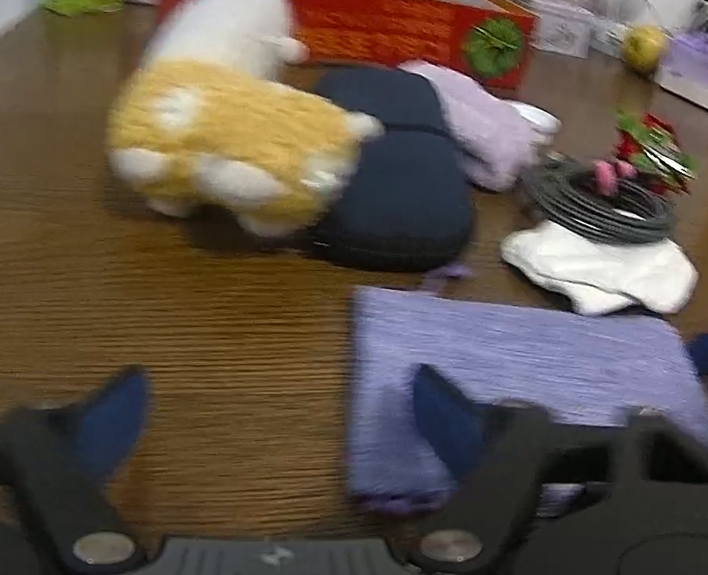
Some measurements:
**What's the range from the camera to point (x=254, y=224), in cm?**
22.2 cm

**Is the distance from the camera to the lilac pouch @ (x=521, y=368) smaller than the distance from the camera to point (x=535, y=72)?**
yes

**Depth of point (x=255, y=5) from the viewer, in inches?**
9.4 in

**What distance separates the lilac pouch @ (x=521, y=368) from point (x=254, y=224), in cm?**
11.2 cm

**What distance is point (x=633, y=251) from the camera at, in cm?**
27.0 cm

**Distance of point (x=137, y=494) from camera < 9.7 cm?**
no

